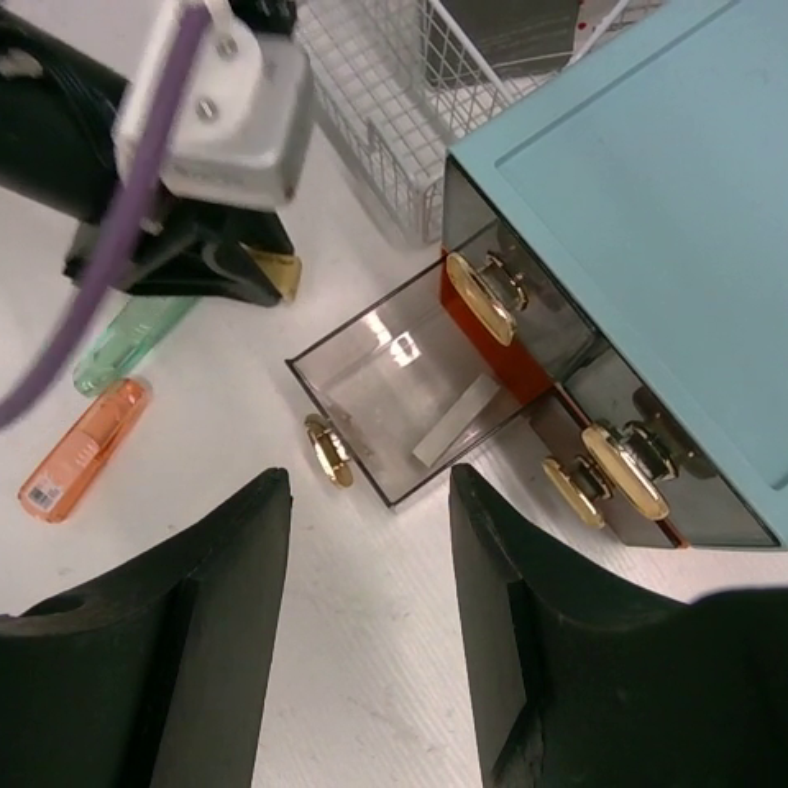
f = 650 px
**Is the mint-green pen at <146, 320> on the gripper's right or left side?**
left

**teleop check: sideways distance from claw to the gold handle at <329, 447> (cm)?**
left 2.4

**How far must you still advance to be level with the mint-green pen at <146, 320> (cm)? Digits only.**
17.8

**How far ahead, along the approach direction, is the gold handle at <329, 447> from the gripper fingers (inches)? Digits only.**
3.8

